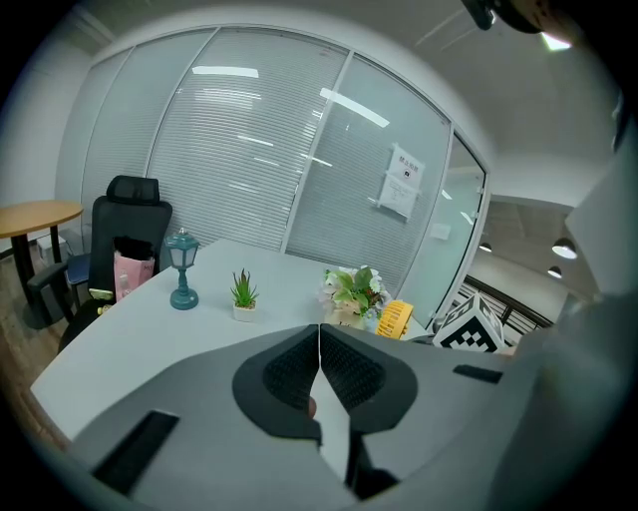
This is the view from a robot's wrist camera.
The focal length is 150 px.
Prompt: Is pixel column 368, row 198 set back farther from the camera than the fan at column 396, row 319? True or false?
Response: true

